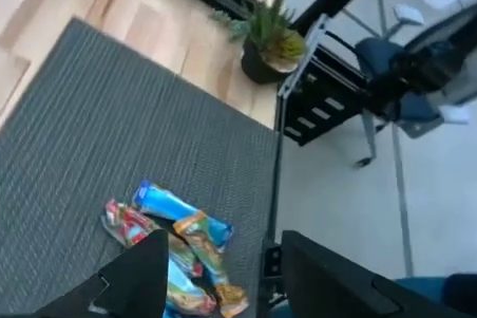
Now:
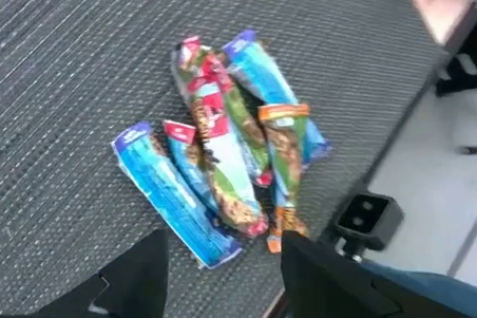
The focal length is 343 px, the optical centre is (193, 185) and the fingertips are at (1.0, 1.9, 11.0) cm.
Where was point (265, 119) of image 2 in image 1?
[180, 231]
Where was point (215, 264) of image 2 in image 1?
out of view
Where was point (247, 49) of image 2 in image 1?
[148, 192]
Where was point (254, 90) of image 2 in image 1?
[164, 215]
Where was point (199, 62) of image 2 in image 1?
[121, 216]
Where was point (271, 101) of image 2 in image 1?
[179, 217]
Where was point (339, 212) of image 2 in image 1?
[261, 268]
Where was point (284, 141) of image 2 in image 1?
[197, 239]
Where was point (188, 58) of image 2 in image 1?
[113, 217]
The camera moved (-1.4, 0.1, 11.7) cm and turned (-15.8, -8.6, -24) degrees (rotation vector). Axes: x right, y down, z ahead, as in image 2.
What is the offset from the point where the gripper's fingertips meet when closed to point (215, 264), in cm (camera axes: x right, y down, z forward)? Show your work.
In image 1: out of view, so can't triangulate
Estimated depth ≈ 28.4 cm
Right of the camera = (x - centre x) · depth / focal length = (215 - 193) · 28.4 / 343 = 1.8 cm
Down from the camera = (y - centre y) · depth / focal length = (264 - 185) · 28.4 / 343 = 6.5 cm
Offset = (right, down, depth) - fingertips = (1.8, 6.5, 28.4) - (1.0, 1.9, 11.0) = (0.8, 4.6, 17.4) cm
Between the fingers? no
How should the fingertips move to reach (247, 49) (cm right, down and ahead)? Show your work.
In image 1: (148, 192)
Lens distortion: small
Corrected for the turn = (148, 192) rotated by (15.8, 8.6, 24) degrees = (219, 90)
Disparity in y = 90 - 49 = 41 px
Pixels from centre = 90 - 185 = -95 px
Depth = (focal length · move down - pixels from centre · move ahead) / disparity = (343 · 0.1 - (-95) · 11.7) / 41 = (34.3 - (-1111.5)) / 41 = 1145.8 / 41 = 27.9 cm
Right of the camera = (x - centre x) · depth / focal length = (247 - 193) · 27.9 / 343 = 4.4 cm
Down from the camera = (y - centre y) · depth / focal length = (49 - 185) · 27.9 / 343 = -11.1 cm
Offset = (right, down, depth) - fingertips = (4.4, -11.1, 27.9) - (1.0, 1.9, 11.0) = (3.4, -13.0, 16.9) cm
Between the fingers? no
